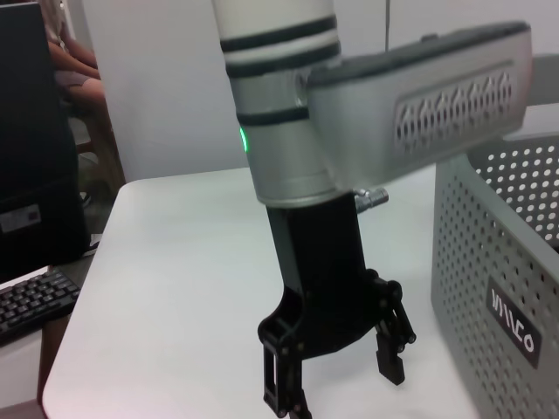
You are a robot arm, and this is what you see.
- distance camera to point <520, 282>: 27 centimetres
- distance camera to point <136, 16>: 68 centimetres
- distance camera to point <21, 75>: 61 centimetres
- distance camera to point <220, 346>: 42 centimetres
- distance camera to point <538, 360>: 26 centimetres
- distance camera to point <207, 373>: 40 centimetres
